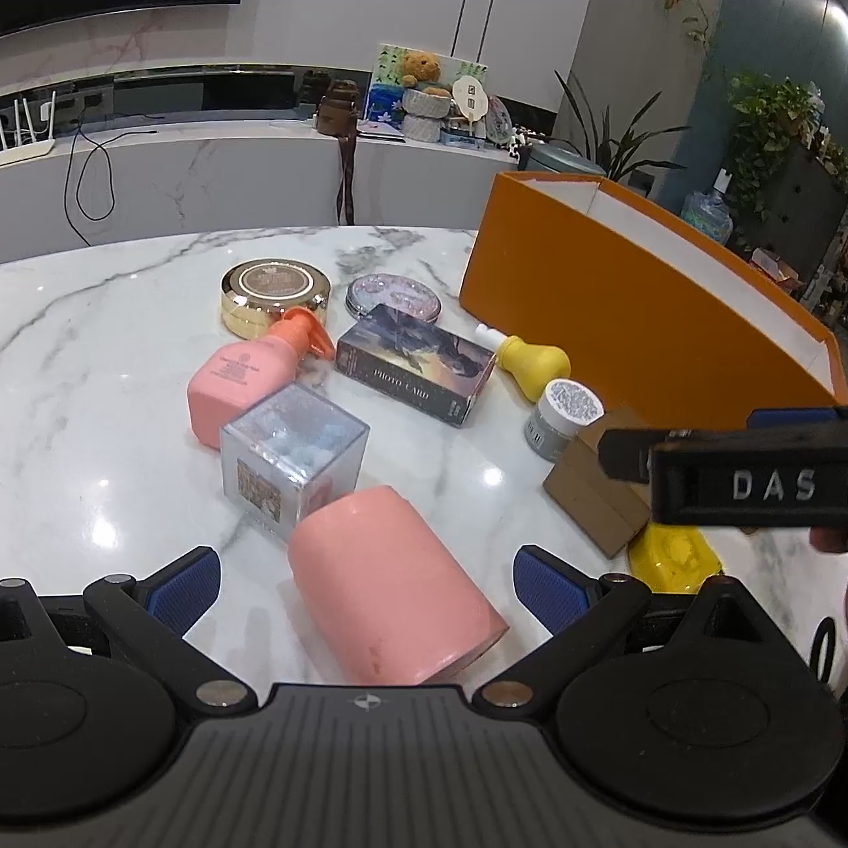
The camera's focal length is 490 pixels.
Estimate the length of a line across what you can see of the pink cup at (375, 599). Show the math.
Real size ≈ 5.1 cm
Edges: (325, 640), (443, 545)
Apparent size = √((443 − 325)² + (640 − 545)²) = 151 px
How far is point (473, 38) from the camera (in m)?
1.161
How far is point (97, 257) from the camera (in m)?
0.361
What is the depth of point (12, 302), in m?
0.302
